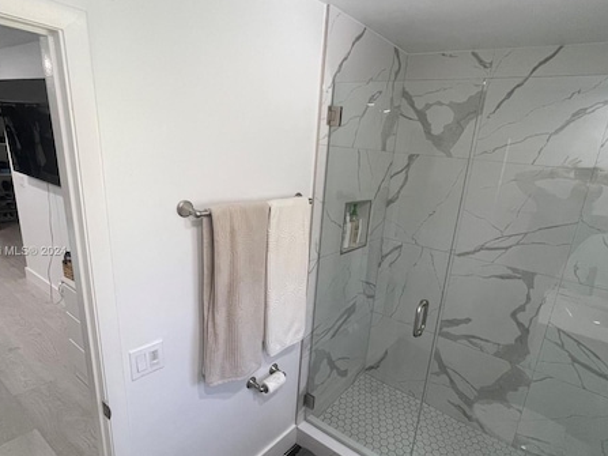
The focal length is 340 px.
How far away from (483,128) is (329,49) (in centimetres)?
102

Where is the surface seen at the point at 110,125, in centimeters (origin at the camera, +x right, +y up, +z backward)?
(-51, 27, -98)

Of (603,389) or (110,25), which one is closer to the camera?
(110,25)

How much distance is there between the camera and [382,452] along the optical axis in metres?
1.83

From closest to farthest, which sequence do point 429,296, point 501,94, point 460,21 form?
1. point 460,21
2. point 501,94
3. point 429,296

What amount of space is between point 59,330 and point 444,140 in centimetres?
347

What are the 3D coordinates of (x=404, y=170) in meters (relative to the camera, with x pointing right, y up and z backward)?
(0.68, 0.37, -2.24)

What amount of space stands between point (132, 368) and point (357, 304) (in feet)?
4.94

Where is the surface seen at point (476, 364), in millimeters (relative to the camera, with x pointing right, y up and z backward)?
(1121, -883, -2055)

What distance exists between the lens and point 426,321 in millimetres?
2155

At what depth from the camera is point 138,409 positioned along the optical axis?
1193 mm

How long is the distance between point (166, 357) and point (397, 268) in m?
1.62

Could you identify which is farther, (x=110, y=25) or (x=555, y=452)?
(x=555, y=452)

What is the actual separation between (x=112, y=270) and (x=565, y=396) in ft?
7.64

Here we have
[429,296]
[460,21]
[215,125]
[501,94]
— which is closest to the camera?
[215,125]

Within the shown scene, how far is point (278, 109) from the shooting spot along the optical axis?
4.68 feet

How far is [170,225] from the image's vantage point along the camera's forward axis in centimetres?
117

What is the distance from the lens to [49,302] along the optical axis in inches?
139

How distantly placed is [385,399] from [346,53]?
7.15 ft

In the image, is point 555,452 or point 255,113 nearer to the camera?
point 255,113

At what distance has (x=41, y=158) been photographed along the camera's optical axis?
9.79 feet

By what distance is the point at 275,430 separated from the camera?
186cm

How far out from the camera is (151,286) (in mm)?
1153
